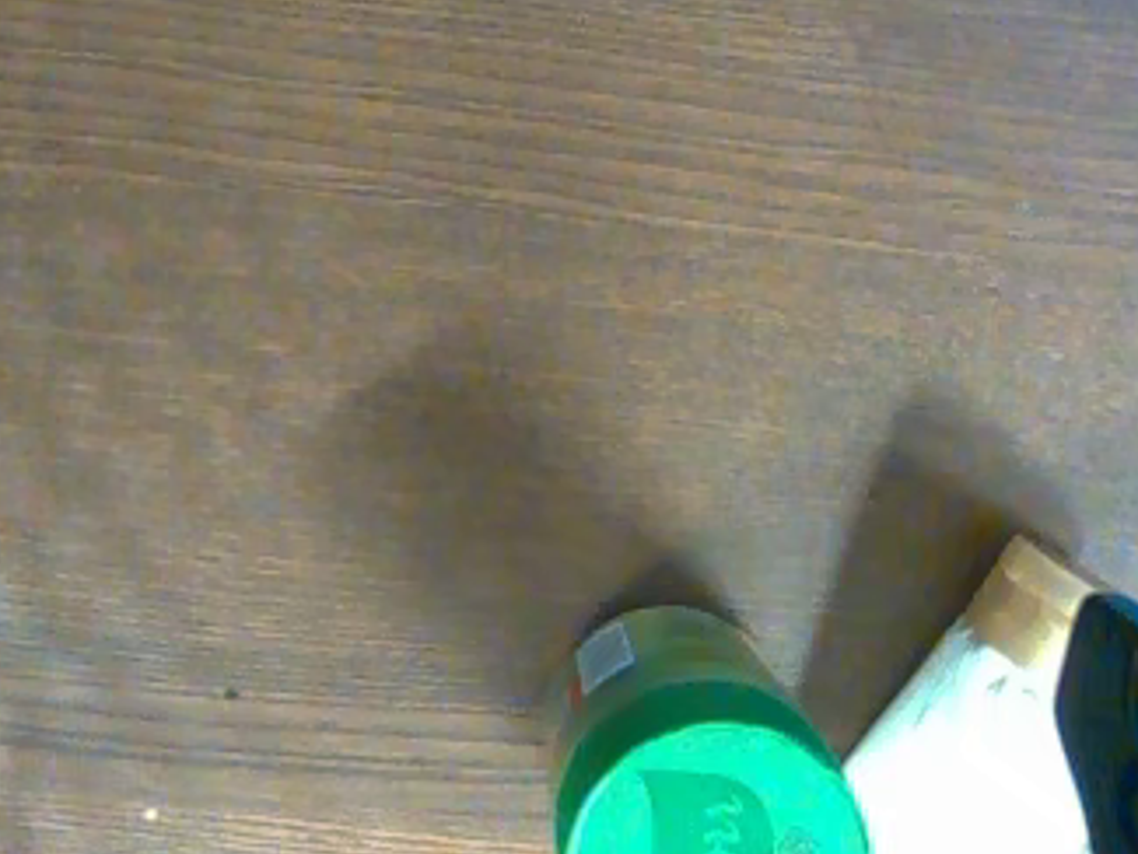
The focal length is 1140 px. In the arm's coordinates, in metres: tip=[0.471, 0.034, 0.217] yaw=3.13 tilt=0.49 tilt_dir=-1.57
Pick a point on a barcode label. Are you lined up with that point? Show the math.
Barcode label: pixel (600, 659)
Going straight down, the gripper lands at: (506, 411)
Error right in the image ≈ 0.025 m
Error up in the image ≈ -0.061 m
Image right, in the arm's axes = (cos(yaw), sin(yaw)) = (cos(3.13), sin(3.13)) = (-1.000, 0.012)
Image up, in the arm's axes = (-sin(yaw), cos(yaw)) = (-0.012, -1.000)
Move = error right * image right + error up * image up = 0.025 * (-1.000, 0.012) + (-0.061) * (-0.012, -1.000) = (-0.024, 0.061) m
Target = tip + move = (0.471, 0.034) + (-0.024, 0.061) = (0.447, 0.095) m
Distance to move = sqrt((-0.024)^2 + 0.061^2) = 0.066 m
Lined up (within 0.02 m)? 0.066 >= 0.02, so no
